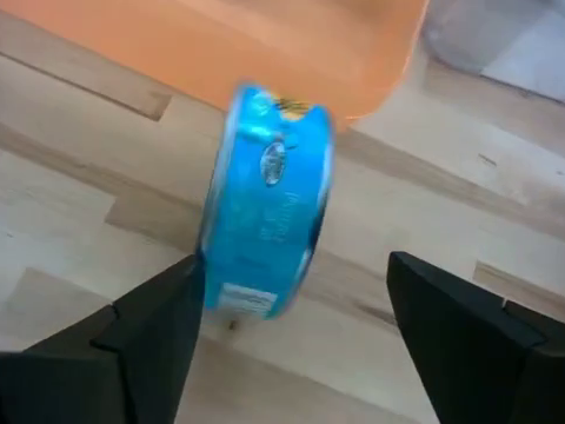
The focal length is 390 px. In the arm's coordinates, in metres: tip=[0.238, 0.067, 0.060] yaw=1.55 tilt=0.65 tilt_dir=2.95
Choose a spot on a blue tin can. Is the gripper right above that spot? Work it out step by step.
Blue tin can: at (268, 200)
Spot straight below the gripper: (305, 273)
Gap right in the picture ≈ -0.012 m
Gap up in the picture ≈ 0.017 m
Picture right, in the arm's axes = (cos(yaw), sin(yaw)) = (cos(1.55), sin(1.55)) = (0.021, 1.000)
Picture up, in the arm's axes = (-sin(yaw), cos(yaw)) = (-1.000, 0.021)
Move = gap right × picture right + gap up × picture up = -0.012 × (0.021, 1.000) + 0.017 × (-1.000, 0.021) = (-0.017, -0.012) m
Goal = tip + move = (0.238, 0.067) + (-0.017, -0.012) = (0.221, 0.055) m
Distance to move = √((-0.017)² + (-0.012)²) = 0.021 m
Lined up (within 0.02 m)? 0.021 ≥ 0.02, so no
